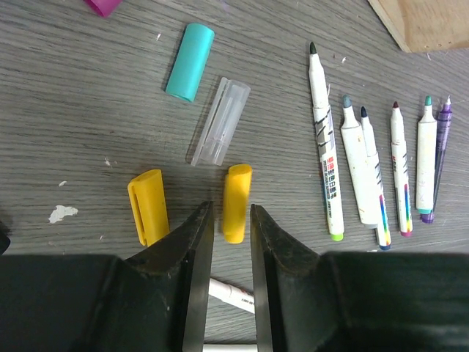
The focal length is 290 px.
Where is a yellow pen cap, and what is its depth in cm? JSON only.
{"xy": [237, 199], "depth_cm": 14.4}
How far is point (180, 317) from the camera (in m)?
0.07
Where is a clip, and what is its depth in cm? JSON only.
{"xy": [146, 207], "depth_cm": 12.4}
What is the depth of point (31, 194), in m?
0.11
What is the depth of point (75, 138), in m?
0.11
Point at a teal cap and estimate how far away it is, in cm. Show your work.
Position in the image: (190, 61)
Edge pixels: (178, 97), (202, 24)
Apparent span = sqrt((202 - 178)^2 + (97 - 24)^2) = 77 px
Physical span ≈ 3.1 cm
Distance = focal length * physical span / apparent span = 290 * 3.1 / 77 = 11.7 cm
